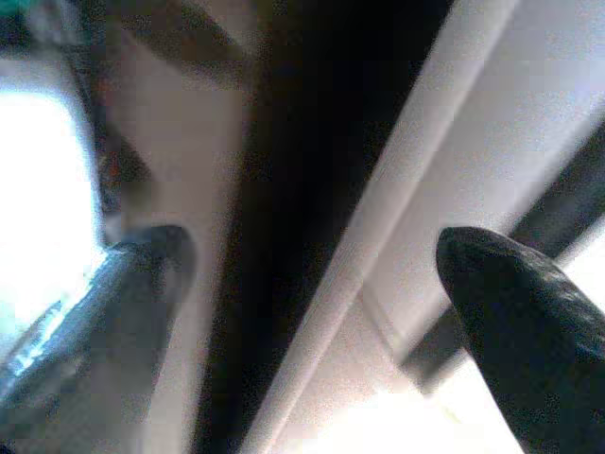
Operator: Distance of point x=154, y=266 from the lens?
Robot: 3.0 inches
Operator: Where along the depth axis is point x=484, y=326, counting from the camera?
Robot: 3.1 inches
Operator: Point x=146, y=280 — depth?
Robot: 2.8 inches
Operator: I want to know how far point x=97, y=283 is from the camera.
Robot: 2.5 inches
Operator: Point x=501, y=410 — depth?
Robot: 3.1 inches
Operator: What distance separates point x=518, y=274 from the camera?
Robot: 2.8 inches
